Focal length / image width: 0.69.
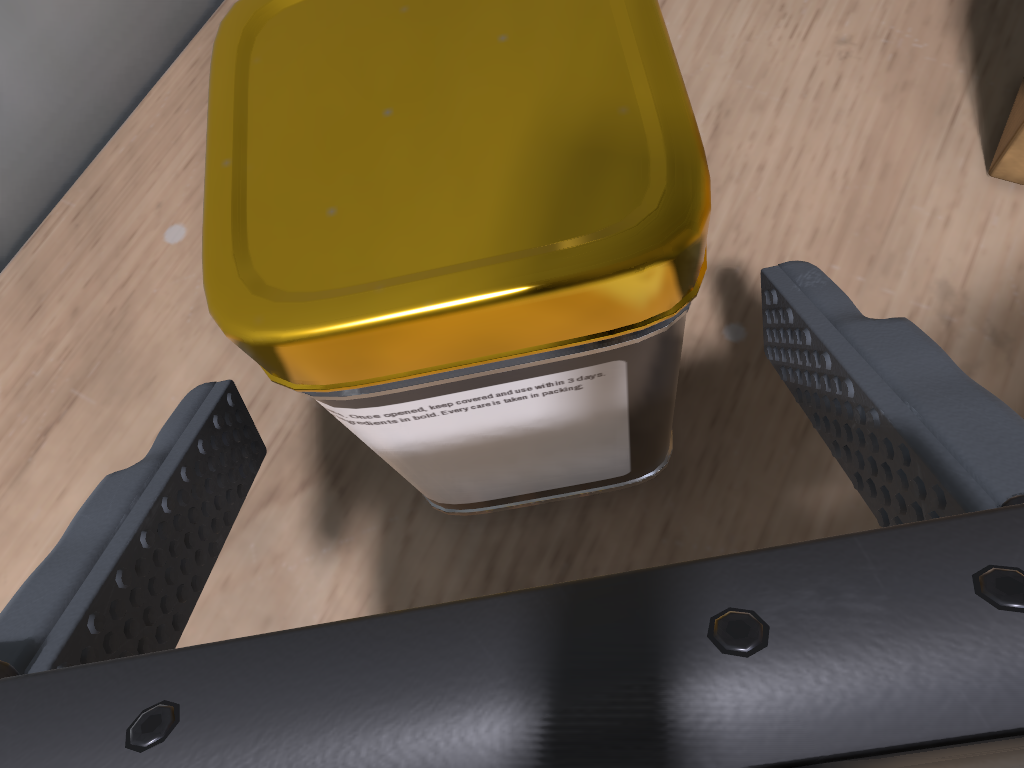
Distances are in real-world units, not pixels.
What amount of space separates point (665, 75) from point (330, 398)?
0.073 metres

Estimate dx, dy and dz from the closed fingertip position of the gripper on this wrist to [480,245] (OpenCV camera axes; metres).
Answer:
(-0.001, -0.016, -0.051)

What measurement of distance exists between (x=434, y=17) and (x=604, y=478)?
0.118 meters

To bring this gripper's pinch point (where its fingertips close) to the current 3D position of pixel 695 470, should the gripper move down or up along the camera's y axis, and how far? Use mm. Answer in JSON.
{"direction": "down", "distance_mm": 28}

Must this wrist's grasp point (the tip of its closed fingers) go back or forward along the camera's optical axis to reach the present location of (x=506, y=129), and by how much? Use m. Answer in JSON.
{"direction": "back", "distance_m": 0.044}

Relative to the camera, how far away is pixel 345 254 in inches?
4.11

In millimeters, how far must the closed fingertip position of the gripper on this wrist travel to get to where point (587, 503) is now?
66

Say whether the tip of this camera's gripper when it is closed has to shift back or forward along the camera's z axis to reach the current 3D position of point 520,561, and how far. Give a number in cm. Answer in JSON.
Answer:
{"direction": "forward", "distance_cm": 4.5}

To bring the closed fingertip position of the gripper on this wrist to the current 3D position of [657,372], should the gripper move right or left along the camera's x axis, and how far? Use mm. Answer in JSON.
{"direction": "right", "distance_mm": 30}

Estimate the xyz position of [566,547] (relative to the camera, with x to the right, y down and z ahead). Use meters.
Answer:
(0.015, 0.045, 0.197)

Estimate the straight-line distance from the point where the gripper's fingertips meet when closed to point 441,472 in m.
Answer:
0.031

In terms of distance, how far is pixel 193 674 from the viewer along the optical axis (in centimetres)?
6.6

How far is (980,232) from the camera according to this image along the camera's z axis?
213 mm

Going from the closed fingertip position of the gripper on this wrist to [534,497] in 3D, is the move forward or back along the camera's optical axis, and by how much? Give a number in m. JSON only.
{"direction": "forward", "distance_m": 0.046}

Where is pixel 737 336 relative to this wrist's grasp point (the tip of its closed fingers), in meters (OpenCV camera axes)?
(0.070, -0.010, 0.060)

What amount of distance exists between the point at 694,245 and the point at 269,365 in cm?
6.5

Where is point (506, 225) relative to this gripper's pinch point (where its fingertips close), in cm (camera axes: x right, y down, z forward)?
(0.2, -1.9, -5.1)

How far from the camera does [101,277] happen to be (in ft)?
0.858

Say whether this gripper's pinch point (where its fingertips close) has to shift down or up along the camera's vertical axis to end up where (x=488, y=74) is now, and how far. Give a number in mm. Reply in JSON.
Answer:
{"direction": "up", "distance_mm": 45}

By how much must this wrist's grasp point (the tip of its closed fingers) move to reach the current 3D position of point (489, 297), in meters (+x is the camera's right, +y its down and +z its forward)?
(0.000, -0.008, -0.056)
